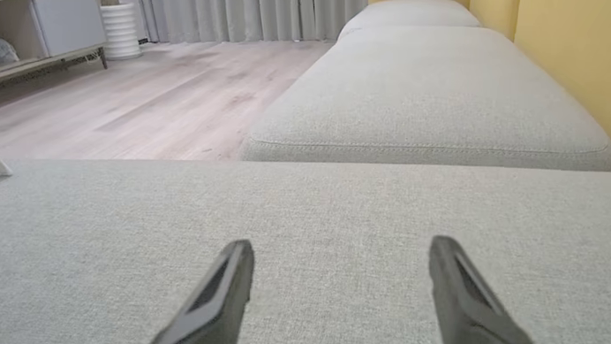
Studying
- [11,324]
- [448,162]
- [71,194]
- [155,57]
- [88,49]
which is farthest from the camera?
[155,57]

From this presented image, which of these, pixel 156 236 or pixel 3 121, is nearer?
pixel 156 236

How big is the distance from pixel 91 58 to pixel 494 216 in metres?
3.474

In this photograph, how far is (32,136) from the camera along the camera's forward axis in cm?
184.1

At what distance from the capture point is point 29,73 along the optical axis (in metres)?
2.981

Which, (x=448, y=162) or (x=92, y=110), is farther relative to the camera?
(x=92, y=110)

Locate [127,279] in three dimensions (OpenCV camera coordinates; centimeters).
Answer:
(-11.3, 6.9, 27.9)

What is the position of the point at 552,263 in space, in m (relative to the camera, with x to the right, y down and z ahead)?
(0.159, 0.058, 0.264)

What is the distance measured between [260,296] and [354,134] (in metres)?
0.408

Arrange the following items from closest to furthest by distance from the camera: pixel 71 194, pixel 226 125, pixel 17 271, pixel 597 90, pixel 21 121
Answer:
pixel 17 271 < pixel 71 194 < pixel 597 90 < pixel 226 125 < pixel 21 121

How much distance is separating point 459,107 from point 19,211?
56.4 centimetres

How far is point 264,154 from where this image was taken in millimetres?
652

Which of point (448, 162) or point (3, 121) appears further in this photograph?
point (3, 121)

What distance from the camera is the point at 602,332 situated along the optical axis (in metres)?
0.210

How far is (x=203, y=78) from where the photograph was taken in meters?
2.613

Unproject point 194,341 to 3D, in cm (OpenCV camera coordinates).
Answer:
(-1.9, 2.9, 7.3)

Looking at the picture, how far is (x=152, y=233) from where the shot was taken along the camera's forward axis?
32.8 cm

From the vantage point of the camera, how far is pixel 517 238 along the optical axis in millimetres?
291

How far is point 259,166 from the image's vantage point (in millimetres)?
465

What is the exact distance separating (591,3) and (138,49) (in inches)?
123.44

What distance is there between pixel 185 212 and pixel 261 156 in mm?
307

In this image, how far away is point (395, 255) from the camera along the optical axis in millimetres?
279

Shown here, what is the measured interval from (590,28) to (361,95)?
1.502ft
